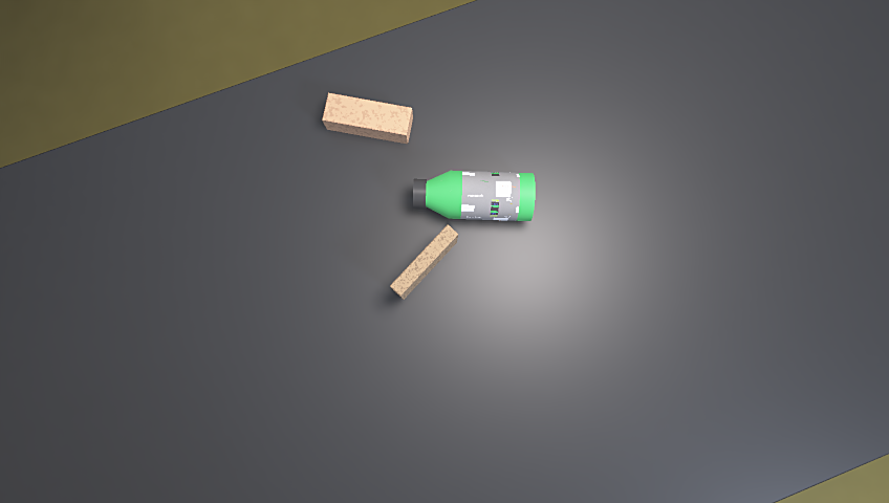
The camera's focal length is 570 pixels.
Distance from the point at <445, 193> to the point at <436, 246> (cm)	6
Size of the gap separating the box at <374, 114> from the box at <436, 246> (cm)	11
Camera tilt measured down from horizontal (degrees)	81
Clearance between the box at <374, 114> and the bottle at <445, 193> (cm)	5
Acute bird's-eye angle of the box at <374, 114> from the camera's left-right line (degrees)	10
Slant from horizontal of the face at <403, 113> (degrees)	0
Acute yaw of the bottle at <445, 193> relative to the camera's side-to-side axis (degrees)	2
